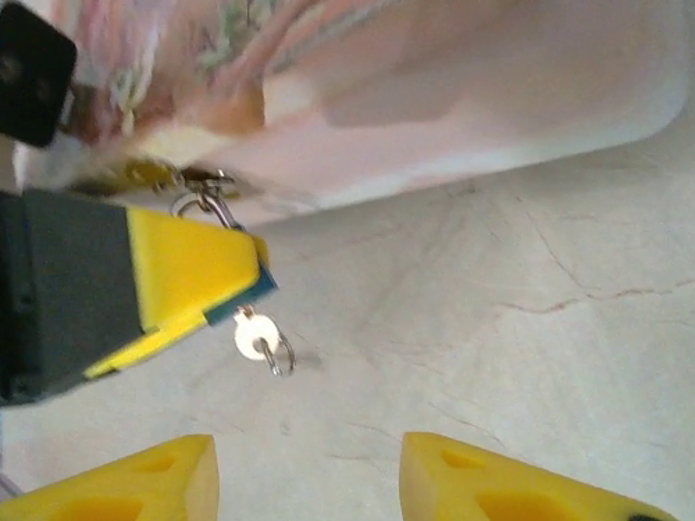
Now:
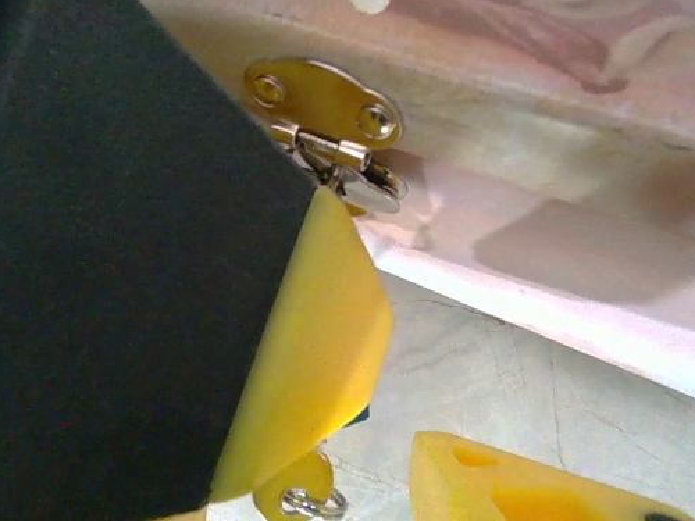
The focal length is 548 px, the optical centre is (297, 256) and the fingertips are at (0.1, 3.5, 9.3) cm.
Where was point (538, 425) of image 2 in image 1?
[532, 249]
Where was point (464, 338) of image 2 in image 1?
[455, 218]
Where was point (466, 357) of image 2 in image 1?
[462, 231]
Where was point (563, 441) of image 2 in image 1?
[554, 249]
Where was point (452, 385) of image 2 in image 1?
[463, 255]
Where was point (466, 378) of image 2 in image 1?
[469, 245]
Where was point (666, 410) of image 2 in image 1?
[622, 181]
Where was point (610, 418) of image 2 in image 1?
[581, 213]
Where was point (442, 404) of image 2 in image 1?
[465, 271]
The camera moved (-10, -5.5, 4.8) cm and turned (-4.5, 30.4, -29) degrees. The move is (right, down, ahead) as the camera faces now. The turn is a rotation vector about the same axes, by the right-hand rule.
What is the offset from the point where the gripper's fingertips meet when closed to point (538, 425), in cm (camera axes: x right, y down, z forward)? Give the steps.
Match in image 1: (532, 249)
Lens distortion: small
Corrected for the turn = (532, 249) rotated by (4.5, -30.4, 29) degrees = (226, 245)
Shift in x = 226 − 538 = -312 px
Pixels from centre = 226 − 297 = -71 px
Depth = (focal length × move right − pixels from centre × move ahead) ÷ shift = (548 × (-10) − (-71) × 4.8) ÷ (-312) = (-5480 − (-340.8)) ÷ (-312) = -5139.2 ÷ (-312) = 16.5 cm
Right of the camera = (x − centre x) × depth ÷ focal length = (538 − 297) × 16.5 ÷ 548 = 7.3 cm
Down from the camera = (y − centre y) × depth ÷ focal length = (425 − 256) × 16.5 ÷ 548 = 5.1 cm
From the fingertips = (right, down, depth) − fingertips = (7.3, 5.1, 16.5) − (0.1, 3.5, 9.3) = (7.2, 1.6, 7.2) cm
Between the fingers? no
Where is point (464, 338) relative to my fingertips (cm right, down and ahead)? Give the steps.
Match in image 1: (455, 218)
Lens distortion: small
Corrected for the turn = (455, 218) rotated by (4.5, -30.4, 29) degrees = (179, 184)
Shift in x = 179 − 464 = -285 px
Pixels from centre = 179 − 297 = -118 px
Depth = (focal length × move right − pixels from centre × move ahead) ÷ shift = (548 × (-10) − (-118) × 4.8) ÷ (-285) = (-5480 − (-566.4)) ÷ (-285) = -4913.6 ÷ (-285) = 17.2 cm
Right of the camera = (x − centre x) × depth ÷ focal length = (464 − 297) × 17.2 ÷ 548 = 5.2 cm
Down from the camera = (y − centre y) × depth ÷ focal length = (338 − 256) × 17.2 ÷ 548 = 2.6 cm
From the fingertips = (right, down, depth) − fingertips = (5.2, 2.6, 17.2) − (0.1, 3.5, 9.3) = (5.1, -0.9, 7.9) cm
Between the fingers? no
